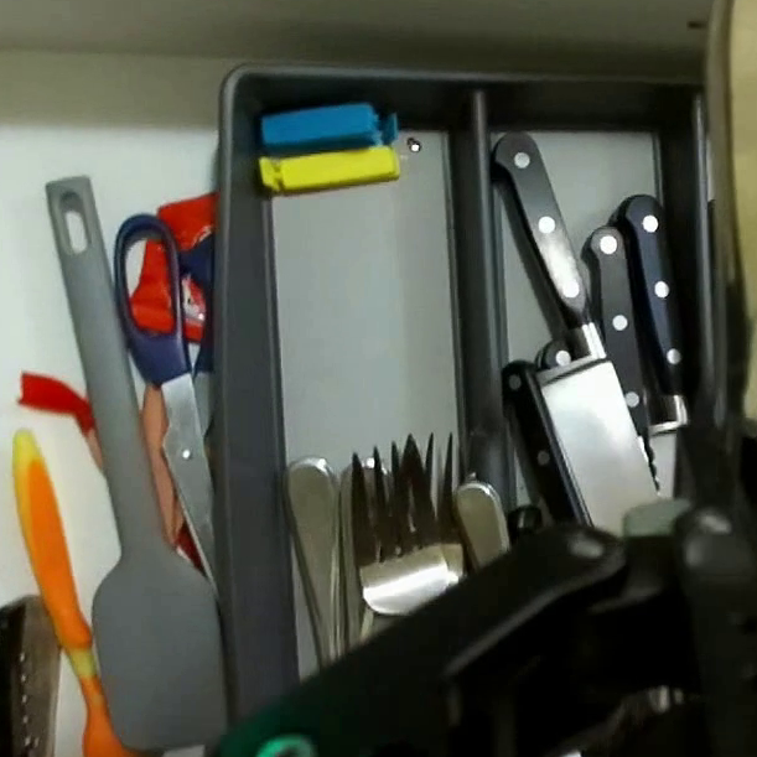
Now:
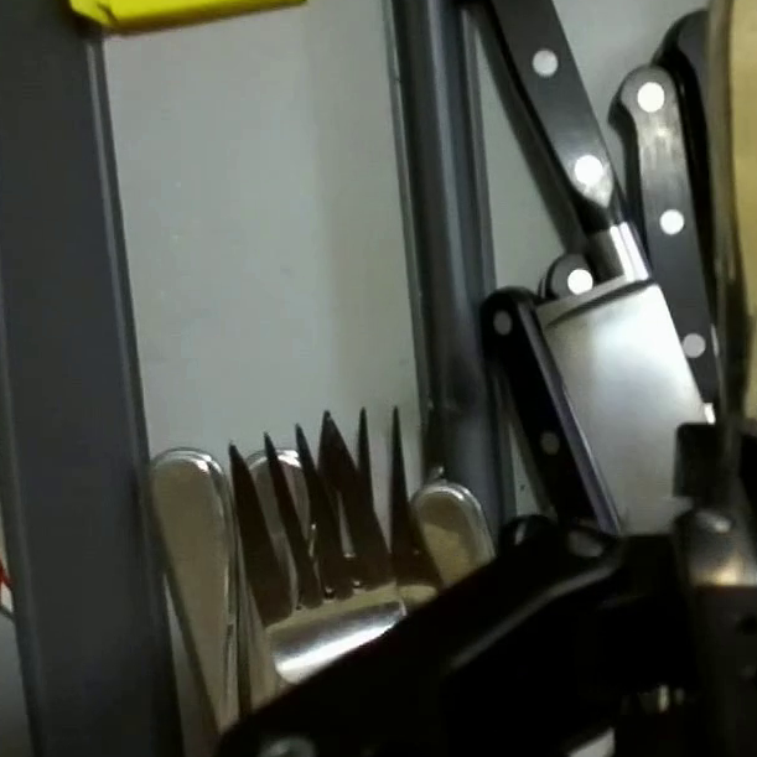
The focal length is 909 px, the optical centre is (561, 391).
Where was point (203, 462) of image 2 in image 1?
[322, 466]
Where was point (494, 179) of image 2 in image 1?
[509, 294]
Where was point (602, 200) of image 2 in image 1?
[578, 308]
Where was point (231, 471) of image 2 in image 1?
[348, 470]
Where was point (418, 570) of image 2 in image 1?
[455, 538]
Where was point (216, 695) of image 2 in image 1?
[324, 618]
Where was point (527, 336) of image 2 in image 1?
[530, 390]
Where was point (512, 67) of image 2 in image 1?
[525, 224]
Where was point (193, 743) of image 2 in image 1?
[304, 656]
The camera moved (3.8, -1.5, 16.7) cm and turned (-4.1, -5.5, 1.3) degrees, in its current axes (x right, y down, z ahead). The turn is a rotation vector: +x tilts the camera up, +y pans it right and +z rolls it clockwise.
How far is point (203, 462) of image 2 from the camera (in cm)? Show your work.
In image 1: (322, 466)
Lens distortion: small
With the camera's turn undone = (322, 466) rotated by (4.1, 5.5, -1.3) degrees = (415, 404)
Parallax in x = 415 - 203 = 212 px
Pixels from centre = 415 - 561 = -146 px
Depth = (focal length * move right - pixels from centre * move ahead) / parallax = (909 * 3.8 - (-146) * 16.7) / 212 = (3454.2 - (-2438.2)) / 212 = 5892.4 / 212 = 27.8 cm
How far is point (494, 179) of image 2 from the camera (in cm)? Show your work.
In image 1: (509, 294)
Lens distortion: small
With the camera's turn undone = (509, 294) rotated by (4.1, 5.5, -1.3) degrees = (593, 228)
Parallax in x = 593 - 494 = 99 px
Pixels from centre = 593 - 561 = 32 px
Depth = (focal length * move right - pixels from centre * move ahead) / parallax = (909 * 3.8 - 32 * 16.7) / 99 = (3454.2 - 534.4) / 99 = 2919.8 / 99 = 29.5 cm
